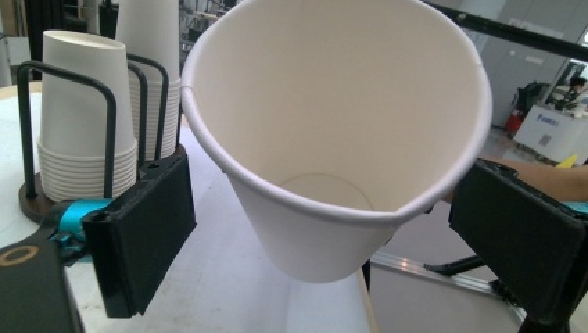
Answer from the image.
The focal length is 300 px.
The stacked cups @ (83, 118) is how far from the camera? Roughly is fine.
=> 23 centimeters
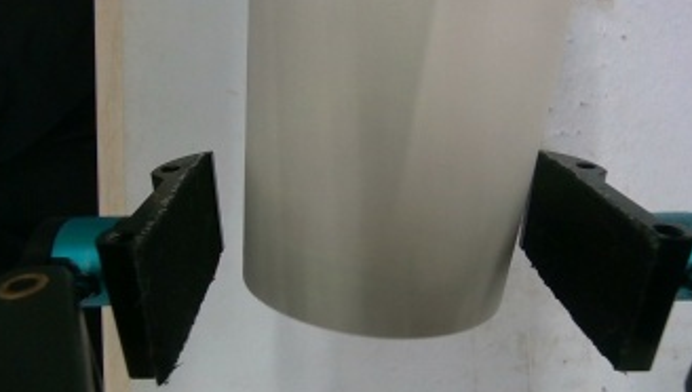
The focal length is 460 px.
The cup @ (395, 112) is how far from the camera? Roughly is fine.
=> 8 centimeters
